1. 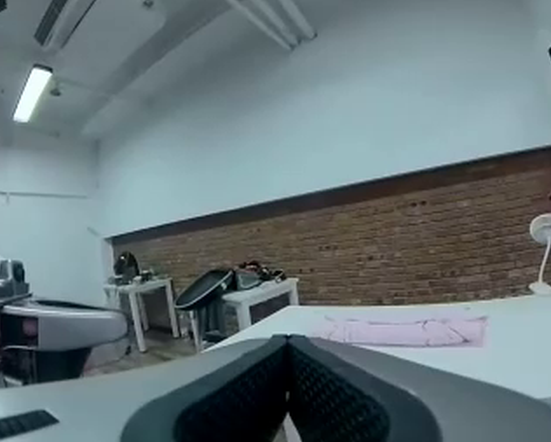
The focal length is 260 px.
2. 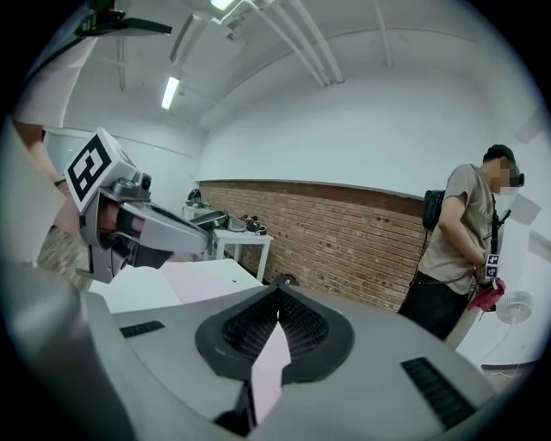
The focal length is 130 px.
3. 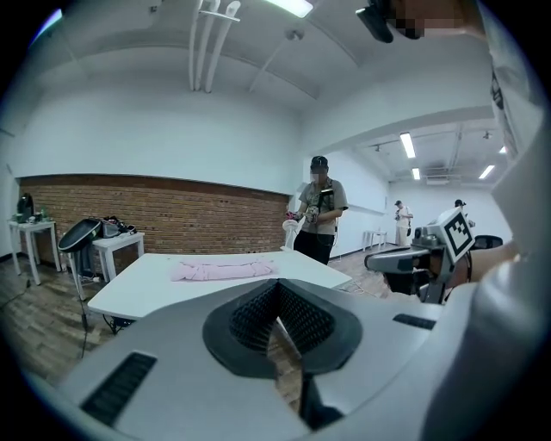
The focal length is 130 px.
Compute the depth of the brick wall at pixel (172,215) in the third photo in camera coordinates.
Roughly 1.38 m.
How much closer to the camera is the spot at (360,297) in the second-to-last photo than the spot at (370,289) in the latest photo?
0.62 m.
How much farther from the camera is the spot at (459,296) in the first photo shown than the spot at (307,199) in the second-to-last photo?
0.21 m.
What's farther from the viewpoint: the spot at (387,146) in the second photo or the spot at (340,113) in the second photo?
The spot at (340,113) in the second photo.
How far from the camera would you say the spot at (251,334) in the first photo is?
Roughly 0.94 m.
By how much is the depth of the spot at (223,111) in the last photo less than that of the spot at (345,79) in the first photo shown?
0.39 m.
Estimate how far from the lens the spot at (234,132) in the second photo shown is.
Roughly 2.21 m.
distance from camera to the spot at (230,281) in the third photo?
Roughly 0.53 m.
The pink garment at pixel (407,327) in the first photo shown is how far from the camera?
Roughly 0.67 m.
